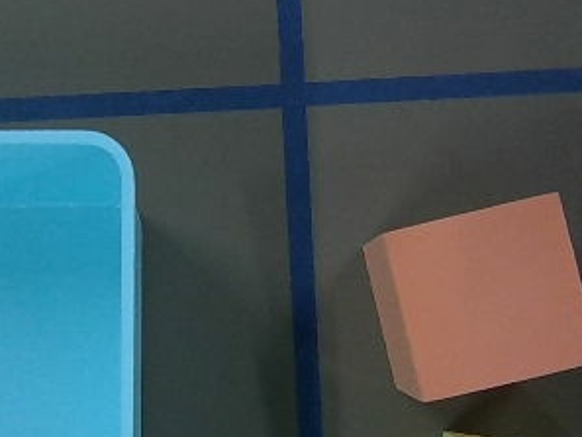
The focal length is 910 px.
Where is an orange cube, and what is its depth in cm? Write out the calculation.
Pixel: (481, 304)
Edge pixels: (460, 216), (500, 384)
Span in pixels = √((500 − 460)² + (384 − 216)²) = 173 px
Real span ≈ 6.0 cm
Depth = focal length × real span ÷ span in pixels = 910 × 6.0 ÷ 173 = 31.6 cm
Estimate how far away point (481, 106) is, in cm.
37.7
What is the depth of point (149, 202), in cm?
38.1
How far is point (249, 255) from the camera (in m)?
0.379
